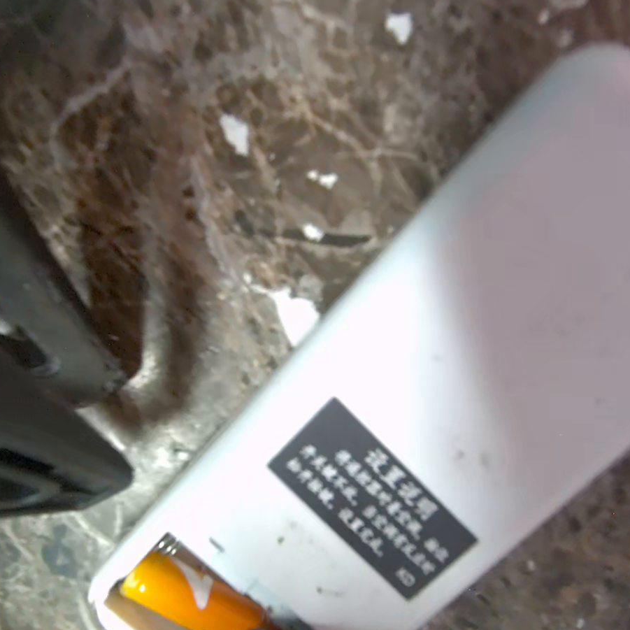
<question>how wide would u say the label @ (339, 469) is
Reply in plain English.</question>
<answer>Probably around 0.7 inches.</answer>
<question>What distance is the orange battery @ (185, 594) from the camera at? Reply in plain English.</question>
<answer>That's 3.6 inches.</answer>
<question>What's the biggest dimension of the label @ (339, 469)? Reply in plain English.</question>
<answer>Maybe 1.4 inches.</answer>
